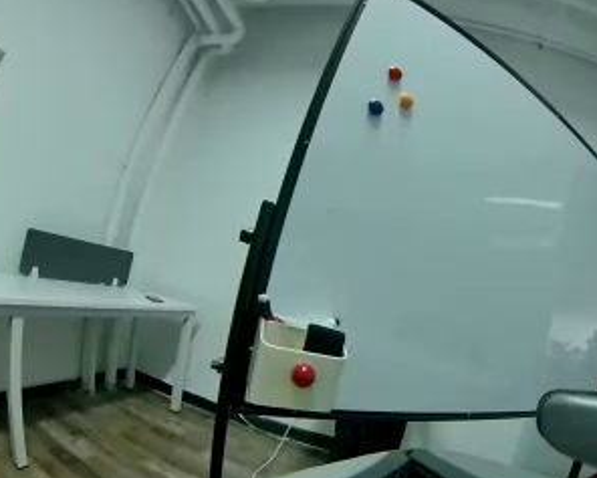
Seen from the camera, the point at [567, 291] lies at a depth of 0.62 m.
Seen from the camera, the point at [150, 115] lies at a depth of 2.26 m.
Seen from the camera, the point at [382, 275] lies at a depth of 0.51 m.
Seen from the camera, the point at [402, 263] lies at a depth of 0.52 m.
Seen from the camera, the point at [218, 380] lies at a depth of 2.08 m.
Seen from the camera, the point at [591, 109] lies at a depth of 1.56 m.
